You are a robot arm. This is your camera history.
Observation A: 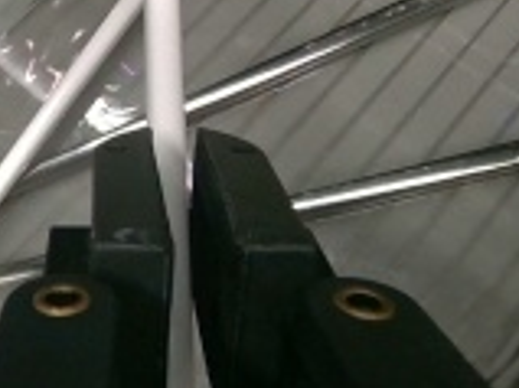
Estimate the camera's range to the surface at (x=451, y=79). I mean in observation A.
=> 20.5 cm.
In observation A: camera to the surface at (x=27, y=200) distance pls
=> 17.6 cm.
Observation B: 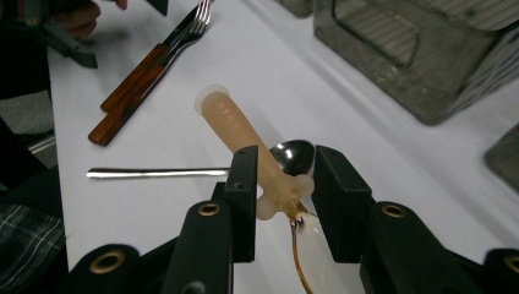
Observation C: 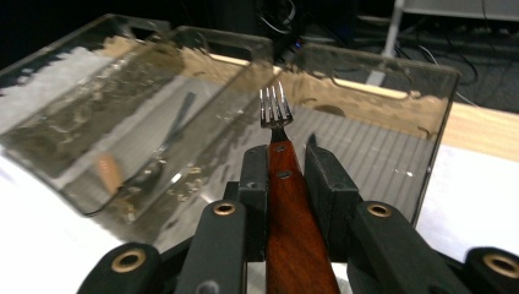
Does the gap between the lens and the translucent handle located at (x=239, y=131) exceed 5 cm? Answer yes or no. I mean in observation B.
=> Yes.
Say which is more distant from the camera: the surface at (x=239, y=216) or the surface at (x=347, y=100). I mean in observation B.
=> The surface at (x=347, y=100).
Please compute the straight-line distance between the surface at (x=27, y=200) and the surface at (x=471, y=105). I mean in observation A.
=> 12.0 cm.
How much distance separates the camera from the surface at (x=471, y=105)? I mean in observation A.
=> 20.3 cm.
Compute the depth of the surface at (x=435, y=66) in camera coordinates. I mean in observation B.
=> 16.2 cm.
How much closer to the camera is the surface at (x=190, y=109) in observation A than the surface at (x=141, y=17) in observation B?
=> 15.9 cm.
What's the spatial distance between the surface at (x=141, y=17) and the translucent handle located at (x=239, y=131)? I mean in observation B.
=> 33.0 cm.
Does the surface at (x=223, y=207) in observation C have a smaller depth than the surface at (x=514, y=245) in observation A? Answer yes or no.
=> Yes.
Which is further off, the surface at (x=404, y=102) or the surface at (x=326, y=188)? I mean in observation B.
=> The surface at (x=404, y=102).
